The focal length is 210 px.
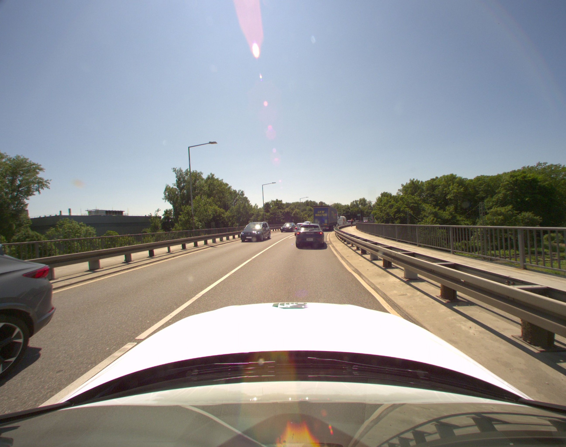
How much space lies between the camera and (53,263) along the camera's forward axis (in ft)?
9.02

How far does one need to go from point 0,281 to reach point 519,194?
9197 centimetres

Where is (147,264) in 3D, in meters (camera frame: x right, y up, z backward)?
(-5.53, -1.68, -8.42)

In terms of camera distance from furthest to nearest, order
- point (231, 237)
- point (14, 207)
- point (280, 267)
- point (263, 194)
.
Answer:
point (14, 207) > point (263, 194) > point (231, 237) > point (280, 267)

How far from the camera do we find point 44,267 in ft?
8.54

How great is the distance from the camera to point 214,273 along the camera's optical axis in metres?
6.62

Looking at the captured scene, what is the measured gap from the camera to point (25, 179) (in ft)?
227

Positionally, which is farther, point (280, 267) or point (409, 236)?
point (409, 236)

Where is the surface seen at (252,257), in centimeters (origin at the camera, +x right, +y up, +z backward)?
(-153, -157, -946)

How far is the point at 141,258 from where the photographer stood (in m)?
9.59

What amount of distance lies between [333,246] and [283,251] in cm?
344

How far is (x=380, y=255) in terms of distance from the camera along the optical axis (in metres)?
5.97

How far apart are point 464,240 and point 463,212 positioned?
87.9 metres

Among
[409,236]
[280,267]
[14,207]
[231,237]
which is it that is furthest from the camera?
[14,207]

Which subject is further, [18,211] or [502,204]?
[18,211]

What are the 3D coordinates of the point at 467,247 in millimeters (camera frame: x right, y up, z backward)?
(5742, -783, -6723)

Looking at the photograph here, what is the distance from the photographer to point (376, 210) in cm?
7499

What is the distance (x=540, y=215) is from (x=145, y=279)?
93.6m

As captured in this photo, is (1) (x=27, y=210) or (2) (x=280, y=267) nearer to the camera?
(2) (x=280, y=267)

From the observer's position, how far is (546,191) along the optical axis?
61.1m

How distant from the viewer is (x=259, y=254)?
33.7ft

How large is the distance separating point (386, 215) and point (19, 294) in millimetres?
72747

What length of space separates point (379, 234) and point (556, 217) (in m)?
81.3
